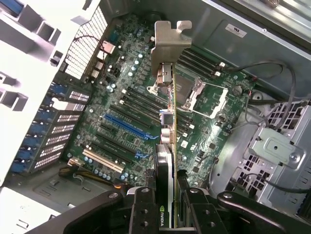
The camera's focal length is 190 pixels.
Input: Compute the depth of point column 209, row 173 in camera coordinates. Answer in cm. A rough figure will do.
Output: 39 centimetres
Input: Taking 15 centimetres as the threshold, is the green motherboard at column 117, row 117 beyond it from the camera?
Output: yes
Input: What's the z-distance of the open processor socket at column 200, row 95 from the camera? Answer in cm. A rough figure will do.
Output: 38 centimetres
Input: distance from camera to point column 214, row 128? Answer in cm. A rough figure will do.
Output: 39 centimetres
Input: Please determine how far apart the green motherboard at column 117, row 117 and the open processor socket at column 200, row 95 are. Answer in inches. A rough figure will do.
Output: 7 inches
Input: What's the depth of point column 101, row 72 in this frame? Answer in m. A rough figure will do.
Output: 0.37 metres
